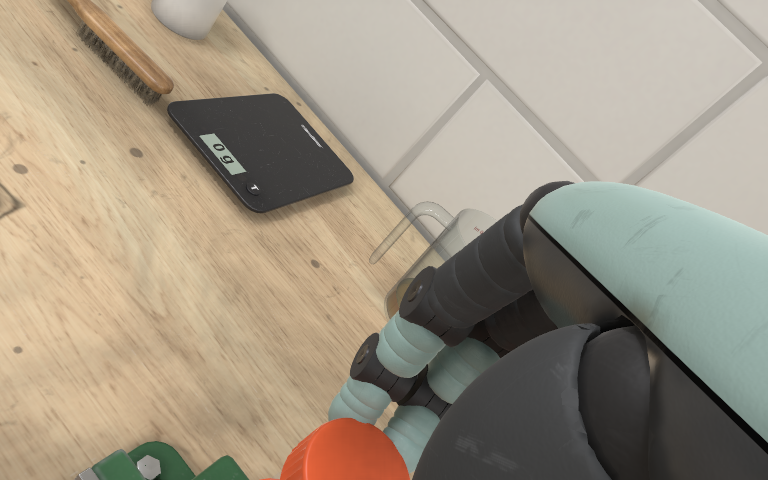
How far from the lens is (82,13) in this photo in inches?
27.03

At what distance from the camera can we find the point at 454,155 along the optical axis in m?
0.856

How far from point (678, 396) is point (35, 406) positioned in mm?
459

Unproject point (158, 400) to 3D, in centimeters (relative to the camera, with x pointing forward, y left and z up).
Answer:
(48.2, 17.5, -12.4)

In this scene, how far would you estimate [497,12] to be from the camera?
781 millimetres

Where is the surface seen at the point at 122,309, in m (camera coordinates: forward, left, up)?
(0.514, 0.216, -0.057)

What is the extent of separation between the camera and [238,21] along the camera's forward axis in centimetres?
97.4

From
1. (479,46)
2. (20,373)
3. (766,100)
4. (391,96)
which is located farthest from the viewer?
(391,96)

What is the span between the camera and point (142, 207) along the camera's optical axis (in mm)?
601

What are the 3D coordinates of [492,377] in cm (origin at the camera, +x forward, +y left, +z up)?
(8.4, -1.5, -1.9)

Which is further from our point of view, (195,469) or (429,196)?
(429,196)

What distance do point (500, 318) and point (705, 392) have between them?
10.1 cm

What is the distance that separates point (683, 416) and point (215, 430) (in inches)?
19.01

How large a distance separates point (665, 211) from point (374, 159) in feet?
2.751

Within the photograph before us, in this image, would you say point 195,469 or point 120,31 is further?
point 120,31

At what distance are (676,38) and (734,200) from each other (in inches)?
7.65

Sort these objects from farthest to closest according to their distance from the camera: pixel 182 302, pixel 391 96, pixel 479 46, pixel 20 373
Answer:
pixel 391 96, pixel 479 46, pixel 182 302, pixel 20 373

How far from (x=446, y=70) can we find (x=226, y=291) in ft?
1.415

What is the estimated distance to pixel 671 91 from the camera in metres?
0.711

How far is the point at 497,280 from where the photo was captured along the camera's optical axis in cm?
13.7

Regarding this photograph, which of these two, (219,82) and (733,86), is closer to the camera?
(733,86)

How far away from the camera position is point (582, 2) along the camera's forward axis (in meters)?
0.732

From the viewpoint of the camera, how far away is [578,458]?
0.071 meters
